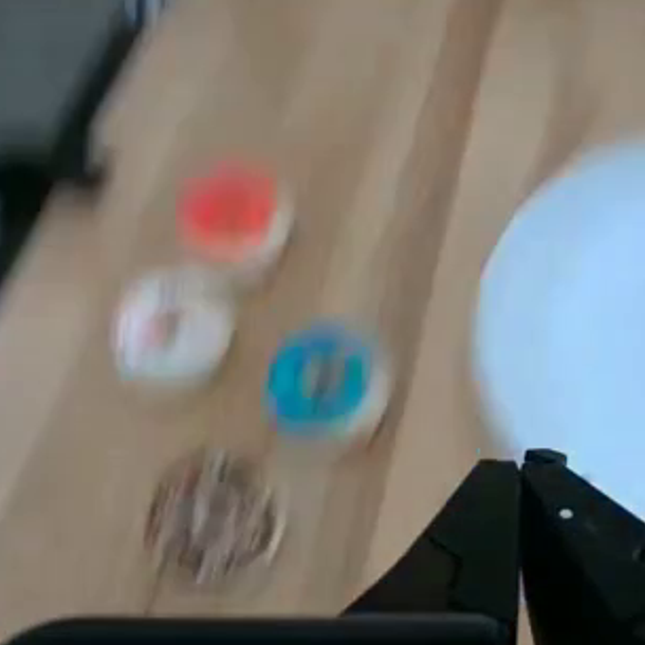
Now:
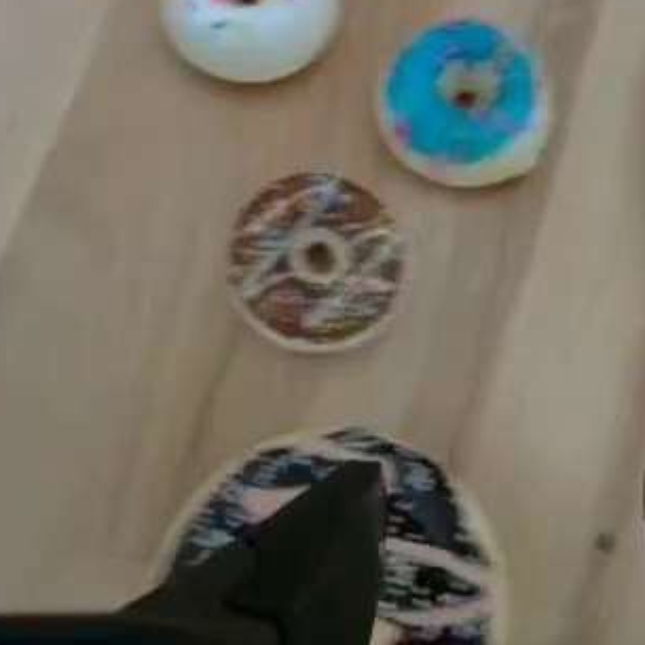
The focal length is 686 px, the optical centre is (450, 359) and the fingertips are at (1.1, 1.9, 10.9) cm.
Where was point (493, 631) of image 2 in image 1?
out of view
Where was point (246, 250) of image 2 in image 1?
[162, 508]
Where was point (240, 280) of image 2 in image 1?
[156, 534]
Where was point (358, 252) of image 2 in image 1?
[247, 501]
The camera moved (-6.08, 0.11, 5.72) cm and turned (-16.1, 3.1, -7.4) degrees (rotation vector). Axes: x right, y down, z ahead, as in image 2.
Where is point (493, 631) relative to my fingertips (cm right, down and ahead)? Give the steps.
Same point in image 1: out of view, so can't triangulate
Estimated depth ≈ 15.1 cm
Right of the camera = (x - centre x) * depth / focal length = (493 - 450) * 15.1 / 686 = 0.9 cm
Down from the camera = (y - centre y) * depth / focal length = (631 - 359) * 15.1 / 686 = 6.0 cm
Offset = (right, down, depth) - fingertips = (0.9, 6.0, 15.1) - (1.1, 1.9, 10.9) = (-0.2, 4.1, 4.2) cm
Would the fingertips close on that exact spot? no
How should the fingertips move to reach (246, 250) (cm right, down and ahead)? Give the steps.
Same point in image 1: (162, 508)
Lens distortion: small
Corrected for the turn = (162, 508) rotated by (16.1, -3.1, 7.4) degrees = (117, 274)
Shift in x = 117 - 246 = -129 px
Pixels from centre = 117 - 450 = -333 px
Depth = (focal length * move right - pixels from centre * move ahead) / shift = (686 * (-6.08) - (-333) * 5.72) / (-129) = (-4170.88 - (-1904.76)) / (-129) = -2266.12 / (-129) = 17.6 cm
Right of the camera = (x - centre x) * depth / focal length = (246 - 450) * 17.6 / 686 = -5.2 cm
Down from the camera = (y - centre y) * depth / focal length = (250 - 359) * 17.6 / 686 = -2.8 cm
Offset = (right, down, depth) - fingertips = (-5.2, -2.8, 17.6) - (1.1, 1.9, 10.9) = (-6.3, -4.7, 6.7) cm
Would the fingertips close on that exact spot? no
